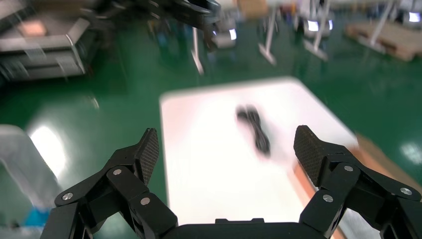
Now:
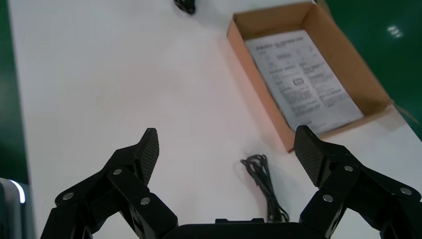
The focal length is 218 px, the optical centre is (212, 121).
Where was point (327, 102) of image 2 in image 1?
hidden
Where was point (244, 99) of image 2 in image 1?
[300, 185]
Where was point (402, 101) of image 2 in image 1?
out of view
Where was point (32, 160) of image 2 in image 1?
hidden
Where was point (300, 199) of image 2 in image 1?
out of view
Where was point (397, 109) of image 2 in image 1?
out of view
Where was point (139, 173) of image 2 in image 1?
on the gripper
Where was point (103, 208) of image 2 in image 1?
on the gripper
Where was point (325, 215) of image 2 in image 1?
on the gripper
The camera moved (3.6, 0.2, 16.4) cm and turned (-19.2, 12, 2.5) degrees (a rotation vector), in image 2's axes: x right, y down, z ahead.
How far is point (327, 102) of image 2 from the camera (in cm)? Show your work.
Same point in image 1: hidden, so can't triangulate
Depth ≈ 38.5 cm
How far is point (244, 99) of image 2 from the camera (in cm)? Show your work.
Same point in image 1: (300, 185)
Lens distortion: small
Corrected for the turn = (300, 185) rotated by (19.2, -12, -2.5) degrees = (249, 106)
Shift in y = 106 - 99 = 7 px, too small to triangulate
Depth ≈ 35.8 cm
